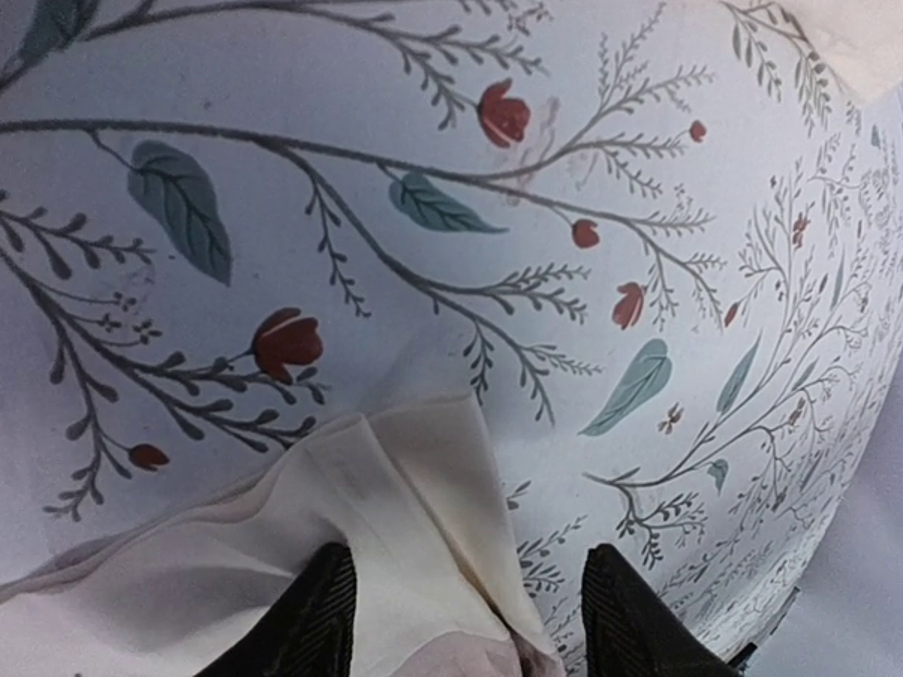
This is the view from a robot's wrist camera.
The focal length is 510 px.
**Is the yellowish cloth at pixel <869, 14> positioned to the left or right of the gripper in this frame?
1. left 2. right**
2. right

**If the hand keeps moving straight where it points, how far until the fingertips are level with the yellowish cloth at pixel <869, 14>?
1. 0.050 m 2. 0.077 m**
1. 0.050 m

